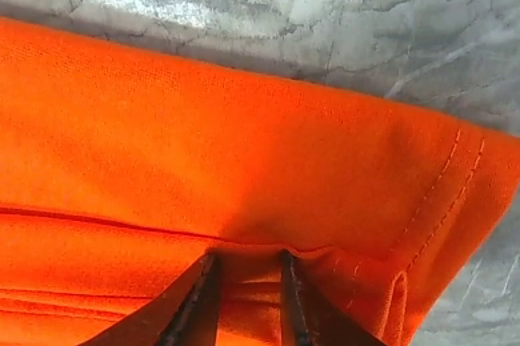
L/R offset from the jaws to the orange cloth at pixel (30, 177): 58 mm to the left
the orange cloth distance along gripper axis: 12 mm
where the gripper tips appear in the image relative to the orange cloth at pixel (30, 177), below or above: below
